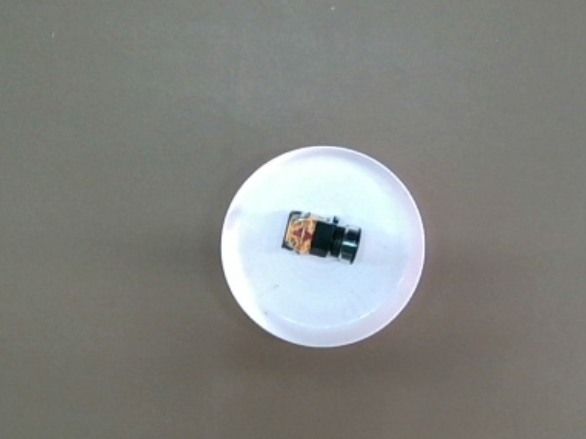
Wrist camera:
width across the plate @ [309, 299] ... 18.4 centimeters.
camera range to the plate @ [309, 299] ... 56.3 centimeters.
